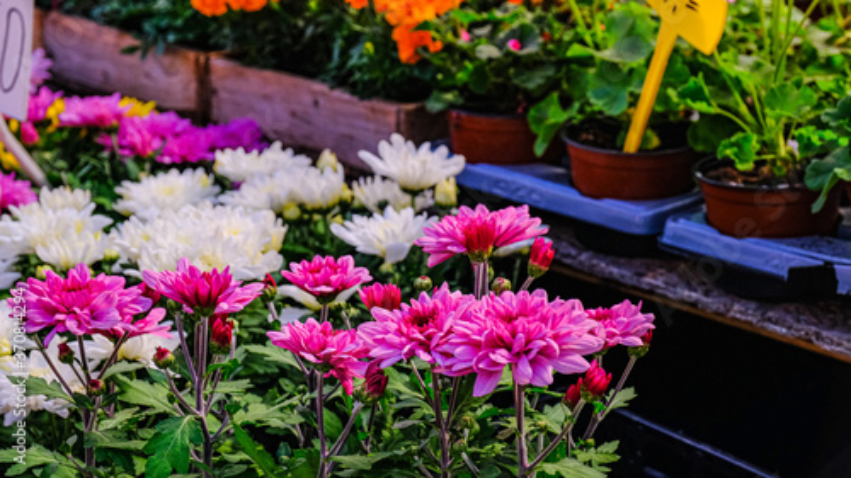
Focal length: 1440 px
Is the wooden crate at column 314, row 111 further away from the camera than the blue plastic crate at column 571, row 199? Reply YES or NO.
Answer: YES
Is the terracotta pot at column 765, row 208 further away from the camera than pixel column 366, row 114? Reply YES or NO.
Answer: NO
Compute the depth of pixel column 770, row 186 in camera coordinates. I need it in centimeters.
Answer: Maybe 125.7 cm.
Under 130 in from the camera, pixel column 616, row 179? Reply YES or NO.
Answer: YES
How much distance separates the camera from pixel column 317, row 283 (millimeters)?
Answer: I'd say 954 mm.
